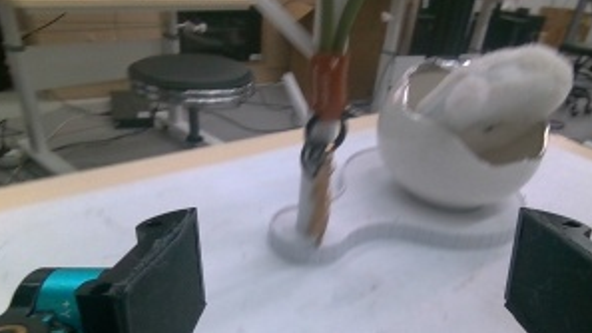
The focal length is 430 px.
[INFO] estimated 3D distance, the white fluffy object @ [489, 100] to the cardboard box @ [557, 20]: 171.5 inches
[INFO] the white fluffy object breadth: 3.7 inches
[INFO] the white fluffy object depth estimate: 11.4 inches
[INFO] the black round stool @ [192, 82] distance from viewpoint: 39.4 inches
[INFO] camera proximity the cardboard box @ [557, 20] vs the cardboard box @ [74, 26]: The cardboard box @ [74, 26]
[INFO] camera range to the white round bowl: 12.6 inches
